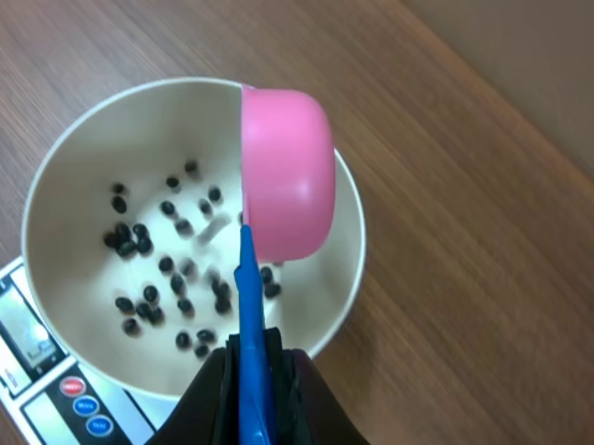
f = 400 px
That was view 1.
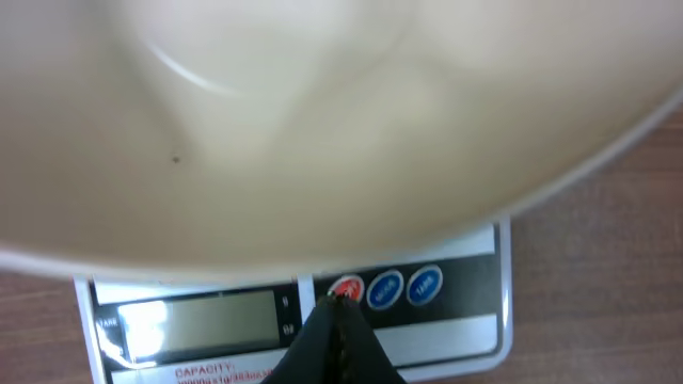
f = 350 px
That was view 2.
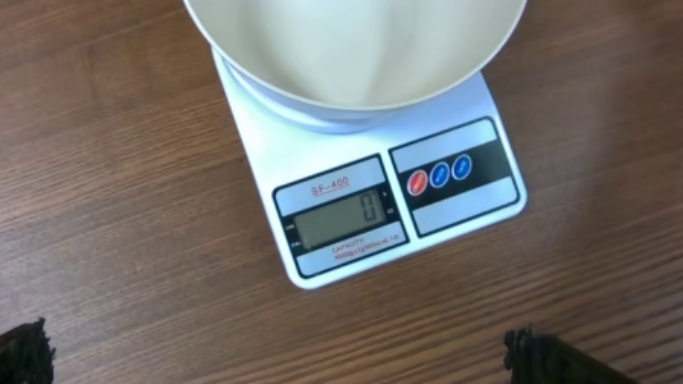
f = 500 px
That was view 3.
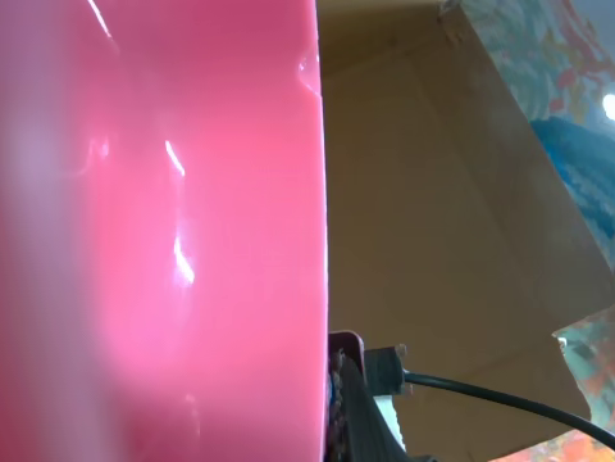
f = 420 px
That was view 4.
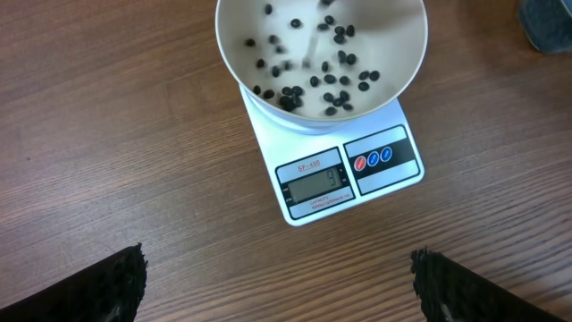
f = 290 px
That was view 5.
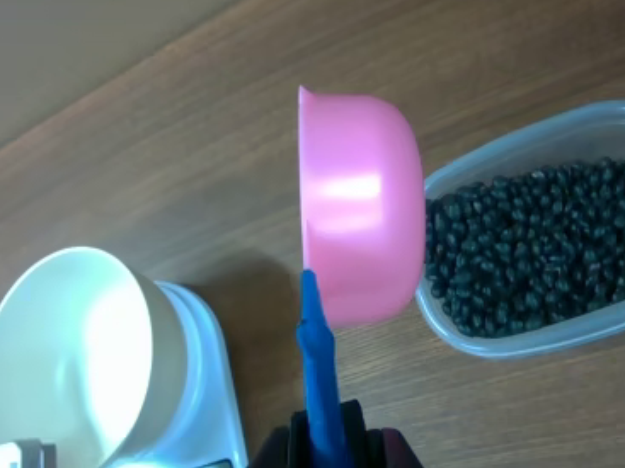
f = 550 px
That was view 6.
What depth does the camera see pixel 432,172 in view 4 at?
0.797 m

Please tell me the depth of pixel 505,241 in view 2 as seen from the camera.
0.127 m

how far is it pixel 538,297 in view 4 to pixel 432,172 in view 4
0.299 m

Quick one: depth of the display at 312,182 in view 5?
0.288 m

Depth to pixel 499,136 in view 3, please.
0.308 m

